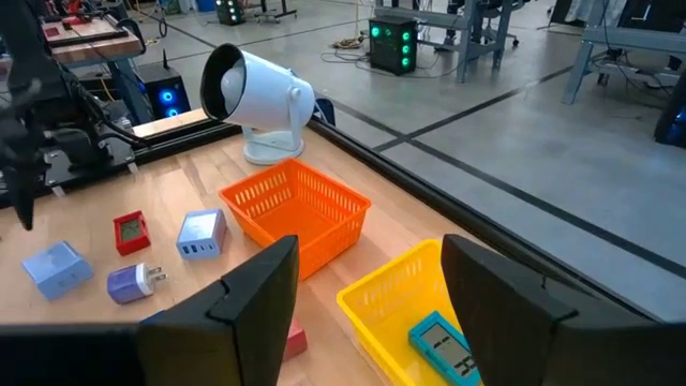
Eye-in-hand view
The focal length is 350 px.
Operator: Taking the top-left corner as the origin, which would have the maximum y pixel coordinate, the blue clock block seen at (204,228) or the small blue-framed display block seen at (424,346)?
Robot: the small blue-framed display block
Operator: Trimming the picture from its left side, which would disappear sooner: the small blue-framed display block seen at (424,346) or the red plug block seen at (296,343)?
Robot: the red plug block
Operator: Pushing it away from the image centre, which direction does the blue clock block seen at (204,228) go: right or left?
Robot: left
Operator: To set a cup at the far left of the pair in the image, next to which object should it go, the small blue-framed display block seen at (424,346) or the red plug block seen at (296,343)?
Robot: the red plug block
